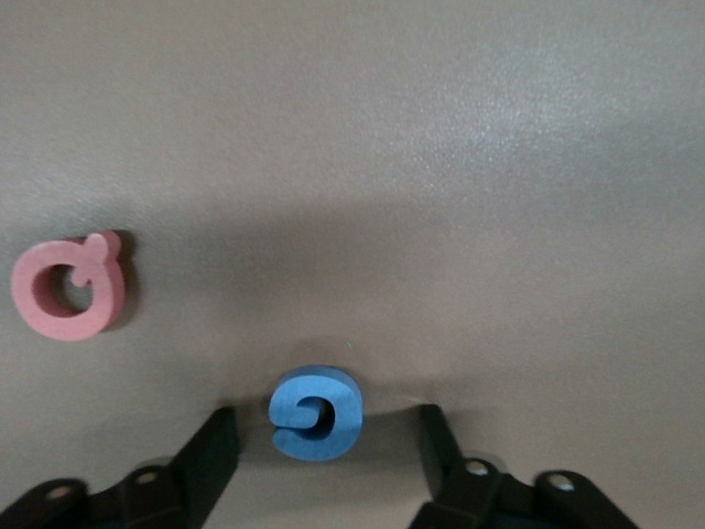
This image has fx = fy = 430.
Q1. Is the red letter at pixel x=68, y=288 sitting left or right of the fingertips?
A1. Left.

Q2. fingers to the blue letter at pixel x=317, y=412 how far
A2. 2.6 cm.

